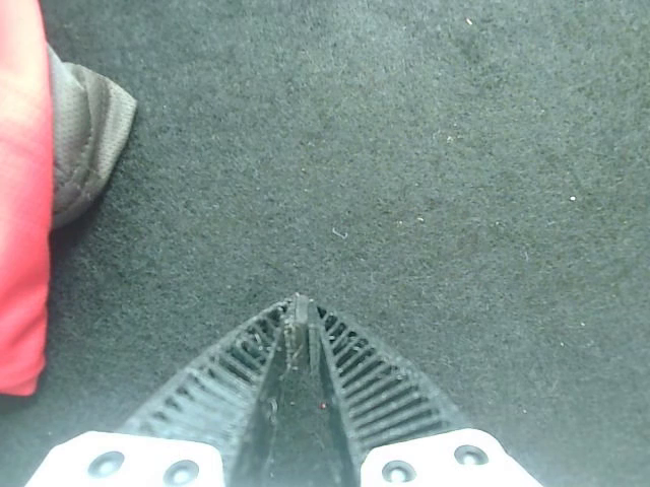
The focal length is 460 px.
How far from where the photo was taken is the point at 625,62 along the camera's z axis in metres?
0.162

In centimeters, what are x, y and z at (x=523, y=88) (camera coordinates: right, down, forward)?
(7.1, -5.2, 16.2)

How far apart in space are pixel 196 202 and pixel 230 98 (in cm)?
3.9

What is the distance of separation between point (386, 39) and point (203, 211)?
0.294 ft

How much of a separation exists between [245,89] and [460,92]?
0.251 ft

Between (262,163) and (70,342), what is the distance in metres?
0.095

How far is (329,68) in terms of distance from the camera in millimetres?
165

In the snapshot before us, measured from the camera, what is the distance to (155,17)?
16.9 cm

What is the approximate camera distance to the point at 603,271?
0.161m

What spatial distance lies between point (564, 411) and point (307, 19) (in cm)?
16.4

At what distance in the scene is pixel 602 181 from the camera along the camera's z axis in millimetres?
162

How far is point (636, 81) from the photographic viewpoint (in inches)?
6.35

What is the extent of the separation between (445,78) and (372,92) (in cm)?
2.6

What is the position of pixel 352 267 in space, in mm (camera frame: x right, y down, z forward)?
(12, 11, 165)

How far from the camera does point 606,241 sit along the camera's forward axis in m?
0.161

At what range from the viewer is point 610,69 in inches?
6.42

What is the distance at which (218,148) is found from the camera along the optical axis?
0.168 meters

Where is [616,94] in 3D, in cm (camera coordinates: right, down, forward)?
(10.4, -5.0, 16.2)
